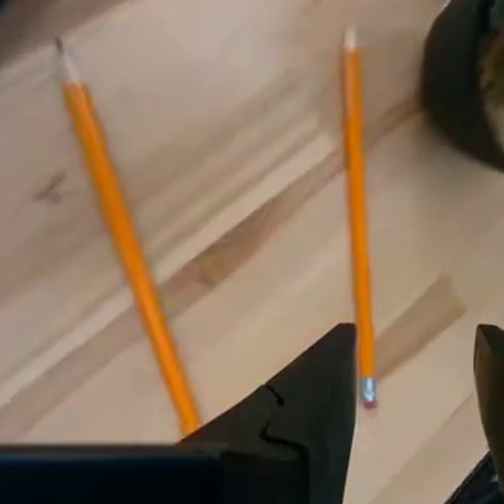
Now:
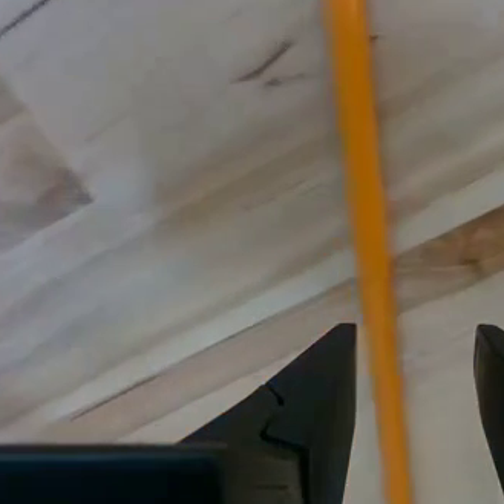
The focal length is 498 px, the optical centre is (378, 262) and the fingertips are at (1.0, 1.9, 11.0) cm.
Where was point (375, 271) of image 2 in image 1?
[146, 297]
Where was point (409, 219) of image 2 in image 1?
[160, 263]
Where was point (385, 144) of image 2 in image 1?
[135, 223]
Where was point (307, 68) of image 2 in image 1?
[78, 188]
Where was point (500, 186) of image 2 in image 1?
[205, 235]
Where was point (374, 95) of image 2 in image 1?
[122, 197]
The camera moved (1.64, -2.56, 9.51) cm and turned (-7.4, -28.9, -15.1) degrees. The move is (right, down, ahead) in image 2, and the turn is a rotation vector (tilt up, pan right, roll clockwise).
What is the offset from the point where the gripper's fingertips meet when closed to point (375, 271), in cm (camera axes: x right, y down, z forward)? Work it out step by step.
Same point in image 1: (146, 297)
Lens distortion: small
With the camera's turn undone = (146, 297) rotated by (7.4, 28.9, 15.1) degrees = (417, 207)
Disparity in y = 207 - 271 = -64 px
Pixels from centre = 207 - 262 = -55 px
Depth = (focal length × move down - pixels from centre × move ahead) / disparity = (498 × (-2.56) - (-55) × 9.51) / (-64) = (-1274.88 - (-523.05)) / (-64) = -751.83 / (-64) = 11.7 cm
Right of the camera = (x - centre x) × depth / focal length = (375 - 378) × 11.7 / 498 = -0.1 cm
Down from the camera = (y - centre y) × depth / focal length = (271 - 262) × 11.7 / 498 = 0.2 cm
Offset = (right, down, depth) - fingertips = (-0.1, 0.2, 11.7) - (1.0, 1.9, 11.0) = (-1.1, -1.7, 0.7) cm
Between the fingers? maybe
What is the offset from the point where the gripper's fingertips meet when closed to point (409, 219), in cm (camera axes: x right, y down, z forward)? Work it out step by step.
Same point in image 1: (160, 263)
Lens distortion: small
With the camera's turn undone = (160, 263) rotated by (7.4, 28.9, 15.1) degrees = (435, 179)
Disparity in y = 179 - 219 = -40 px
Pixels from centre = 179 - 262 = -83 px
Depth = (focal length × move down - pixels from centre × move ahead) / disparity = (498 × (-2.56) - (-83) × 9.51) / (-40) = (-1274.88 - (-789.33)) / (-40) = -485.55 / (-40) = 12.1 cm
Right of the camera = (x - centre x) × depth / focal length = (409 - 378) × 12.1 / 498 = 0.8 cm
Down from the camera = (y - centre y) × depth / focal length = (219 - 262) × 12.1 / 498 = -1.0 cm
Offset = (right, down, depth) - fingertips = (0.8, -1.0, 12.1) - (1.0, 1.9, 11.0) = (-0.2, -2.9, 1.1) cm
Between the fingers? no
